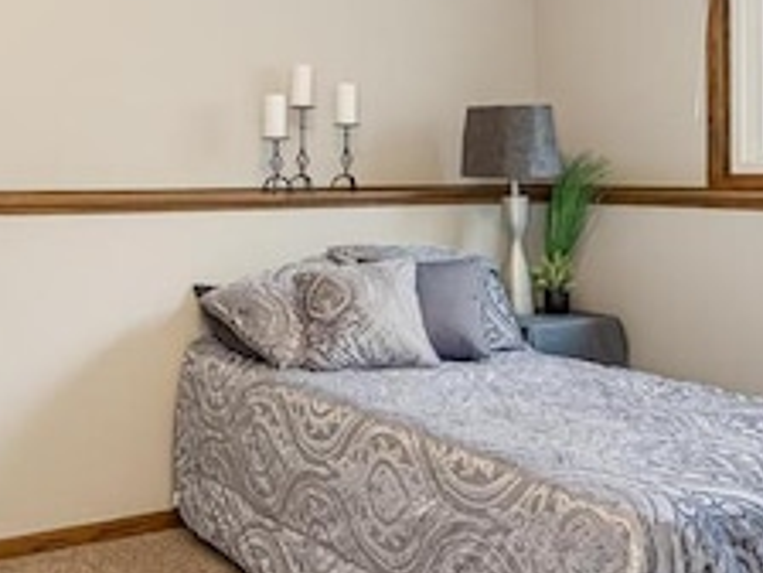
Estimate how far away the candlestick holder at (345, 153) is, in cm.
389.1
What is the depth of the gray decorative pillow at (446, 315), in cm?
323.4
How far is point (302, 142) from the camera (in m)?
3.805
